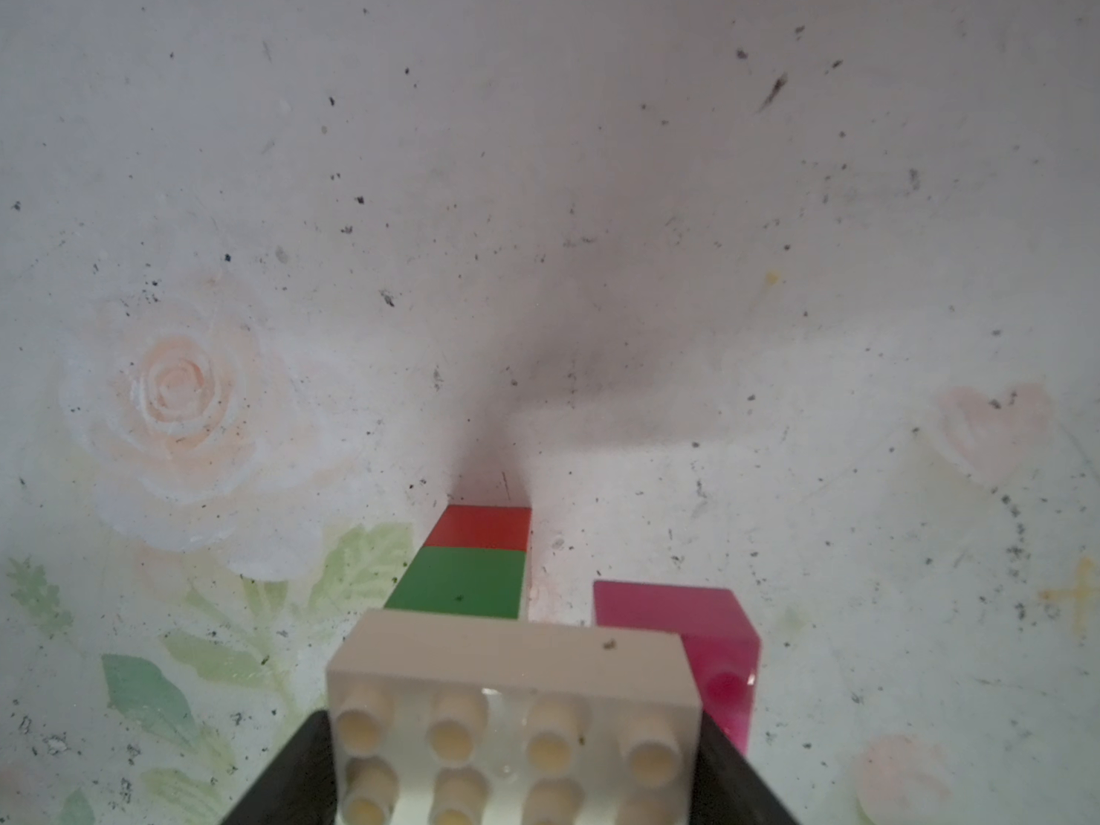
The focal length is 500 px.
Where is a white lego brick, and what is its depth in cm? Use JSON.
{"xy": [500, 722], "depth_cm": 8.2}
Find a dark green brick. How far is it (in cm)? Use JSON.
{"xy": [480, 568], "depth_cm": 13.7}
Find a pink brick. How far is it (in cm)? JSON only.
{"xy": [733, 639], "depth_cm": 11.0}
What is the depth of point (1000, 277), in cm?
15.7
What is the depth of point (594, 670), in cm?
8.4
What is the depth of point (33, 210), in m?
0.179
